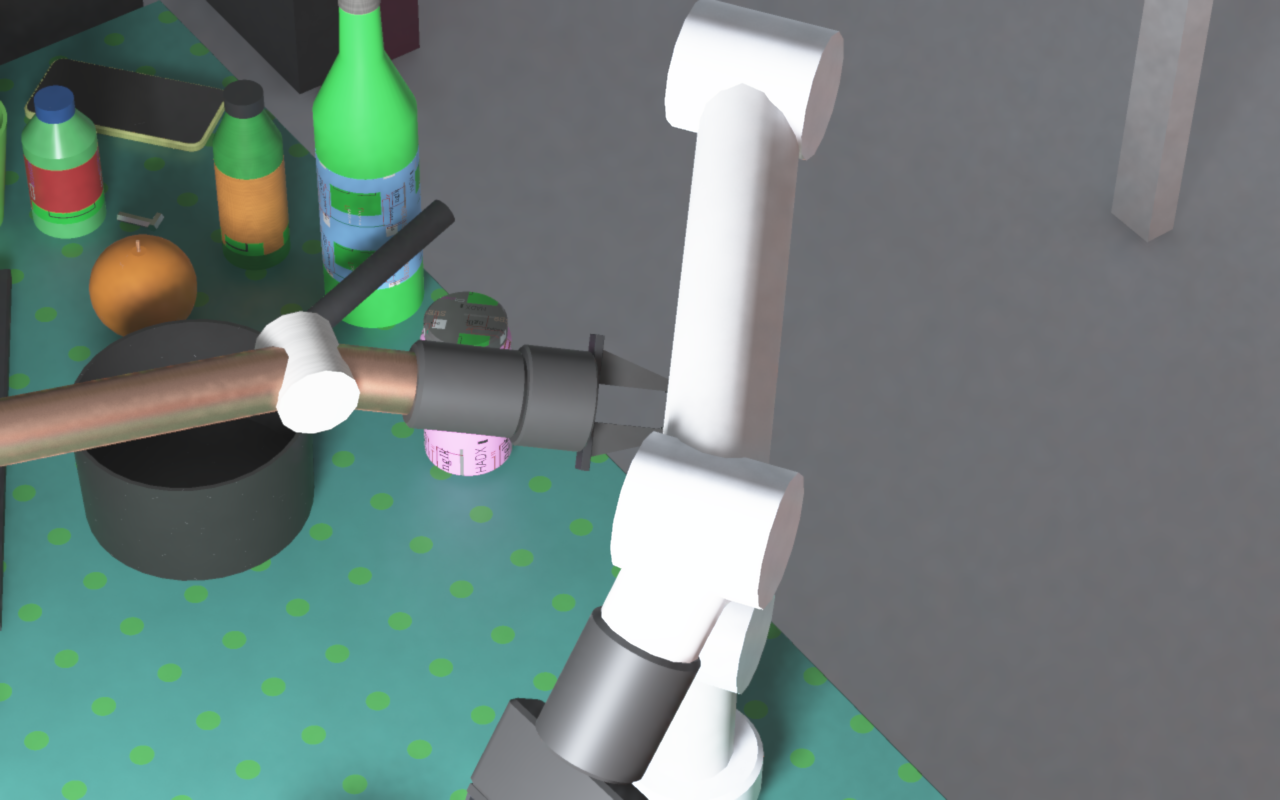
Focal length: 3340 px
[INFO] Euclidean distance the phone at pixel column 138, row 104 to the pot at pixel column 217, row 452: 1.3 feet
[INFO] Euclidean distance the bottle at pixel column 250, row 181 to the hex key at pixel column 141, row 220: 0.4 feet
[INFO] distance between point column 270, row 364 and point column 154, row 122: 1.9 feet
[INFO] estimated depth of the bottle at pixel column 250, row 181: 8.3 feet
